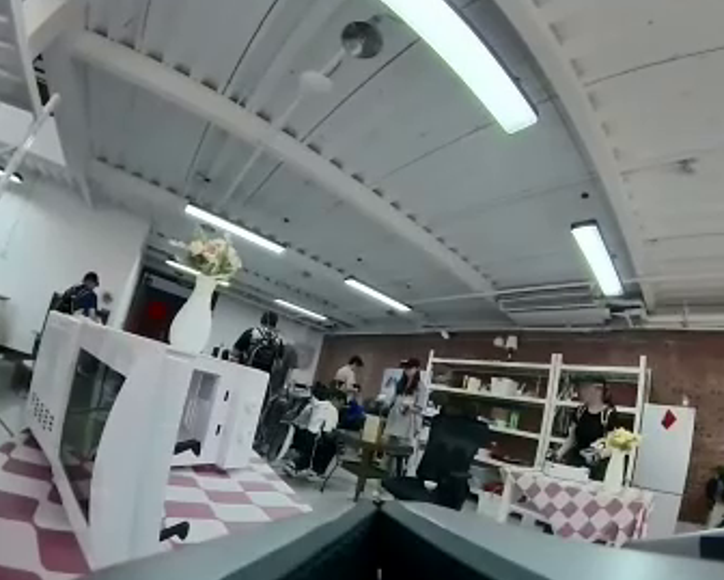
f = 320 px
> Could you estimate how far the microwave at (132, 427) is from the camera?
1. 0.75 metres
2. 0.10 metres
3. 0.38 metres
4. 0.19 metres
4
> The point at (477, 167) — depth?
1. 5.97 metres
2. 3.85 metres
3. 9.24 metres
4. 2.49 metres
4
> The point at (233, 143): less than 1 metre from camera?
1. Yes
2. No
2
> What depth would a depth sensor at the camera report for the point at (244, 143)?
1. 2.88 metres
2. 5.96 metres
1
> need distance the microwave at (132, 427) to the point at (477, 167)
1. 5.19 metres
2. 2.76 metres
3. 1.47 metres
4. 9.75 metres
2
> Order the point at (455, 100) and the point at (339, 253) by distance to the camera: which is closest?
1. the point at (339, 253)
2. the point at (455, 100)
2
